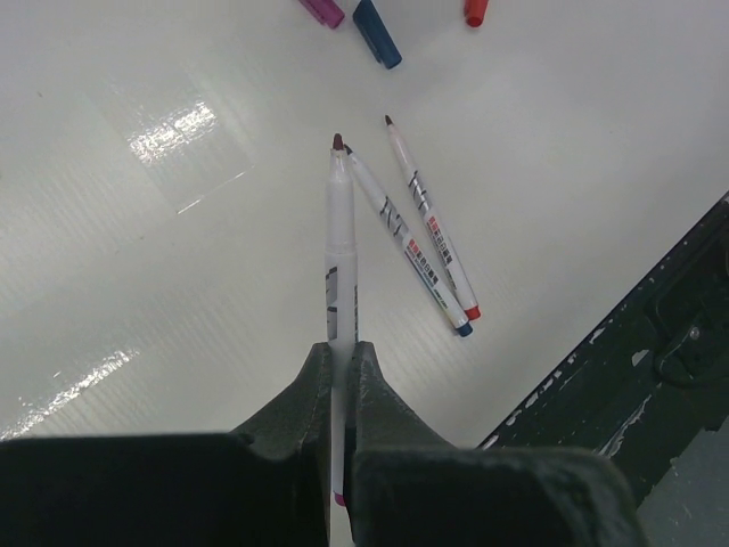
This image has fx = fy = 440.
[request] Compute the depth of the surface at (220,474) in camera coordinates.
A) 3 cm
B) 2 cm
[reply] A) 3 cm
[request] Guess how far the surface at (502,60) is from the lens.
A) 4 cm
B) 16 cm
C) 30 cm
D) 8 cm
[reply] C) 30 cm
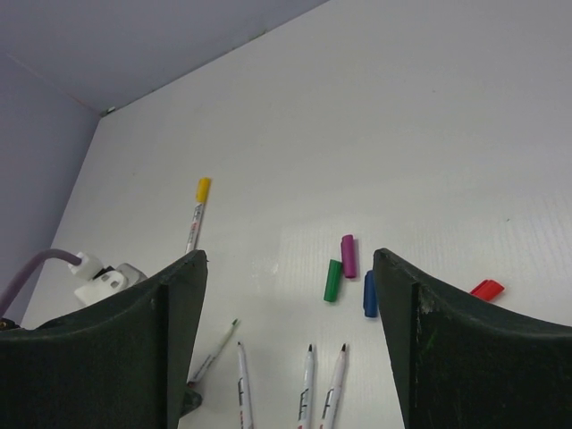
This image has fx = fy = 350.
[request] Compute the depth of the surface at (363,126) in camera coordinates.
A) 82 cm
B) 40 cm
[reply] B) 40 cm
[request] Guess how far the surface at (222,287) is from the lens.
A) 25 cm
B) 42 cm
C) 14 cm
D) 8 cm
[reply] B) 42 cm
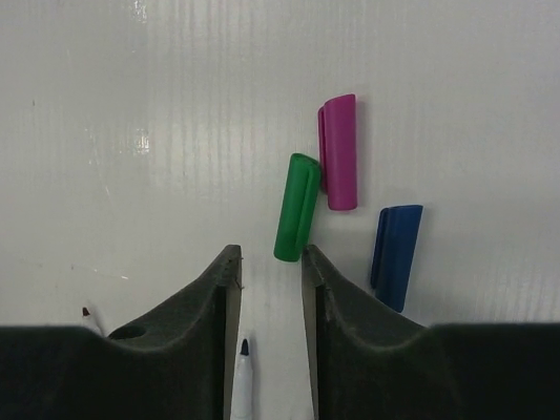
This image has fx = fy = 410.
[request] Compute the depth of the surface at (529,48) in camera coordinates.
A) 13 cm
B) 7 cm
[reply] A) 13 cm
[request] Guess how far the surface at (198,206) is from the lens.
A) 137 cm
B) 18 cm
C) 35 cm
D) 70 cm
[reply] B) 18 cm
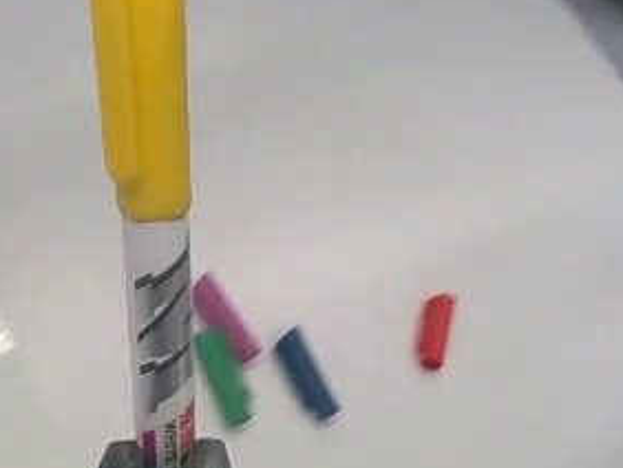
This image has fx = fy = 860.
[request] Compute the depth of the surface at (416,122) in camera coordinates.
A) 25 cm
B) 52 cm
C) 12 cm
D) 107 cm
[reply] B) 52 cm
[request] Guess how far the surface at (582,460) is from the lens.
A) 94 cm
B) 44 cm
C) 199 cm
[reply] B) 44 cm
